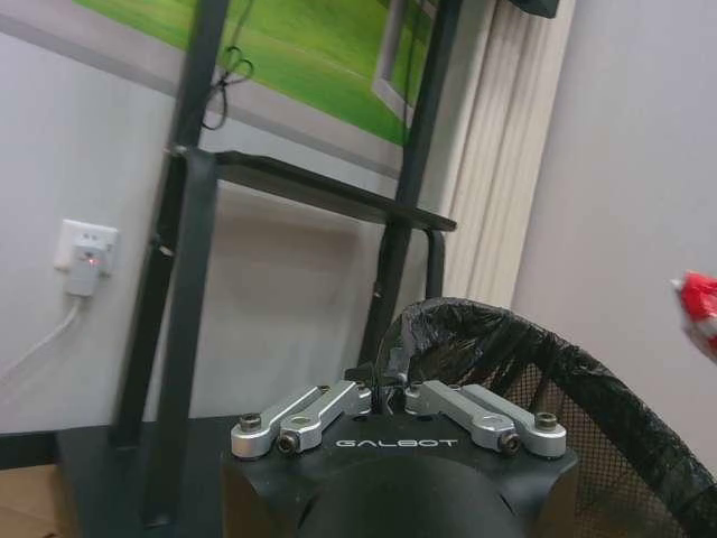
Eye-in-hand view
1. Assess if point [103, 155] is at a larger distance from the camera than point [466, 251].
No.
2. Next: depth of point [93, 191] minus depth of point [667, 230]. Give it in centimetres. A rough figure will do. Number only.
-30
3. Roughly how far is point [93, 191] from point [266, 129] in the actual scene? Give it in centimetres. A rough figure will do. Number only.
35
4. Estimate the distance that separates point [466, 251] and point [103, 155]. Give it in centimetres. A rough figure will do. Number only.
83
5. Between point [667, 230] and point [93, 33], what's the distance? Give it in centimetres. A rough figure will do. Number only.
125
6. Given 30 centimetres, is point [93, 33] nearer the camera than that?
No.
